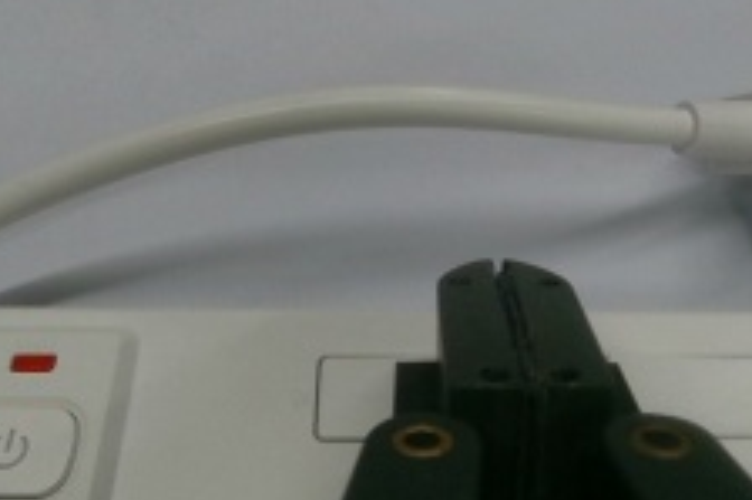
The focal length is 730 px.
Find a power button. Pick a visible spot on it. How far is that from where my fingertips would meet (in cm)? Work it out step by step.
Where the fingertips would meet: pixel (489, 327), depth ≈ 11.2 cm
Power button: pixel (11, 454), depth ≈ 10.4 cm
Ahead = object depth − fingertip depth = 10.4 − 11.2 = -0.8 cm
Right of the fingertips ≈ -6.9 cm
Down from the fingertips ≈ 1.8 cm
Straight-line distance = √(ahead² + right² + down²) = √((-0.8)² + (-6.9)² + 1.8²) = 7.2 cm
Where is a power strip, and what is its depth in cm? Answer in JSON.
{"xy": [119, 434], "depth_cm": 10.8}
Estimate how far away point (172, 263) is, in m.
0.152
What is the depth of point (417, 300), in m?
0.150
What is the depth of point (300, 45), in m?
0.185
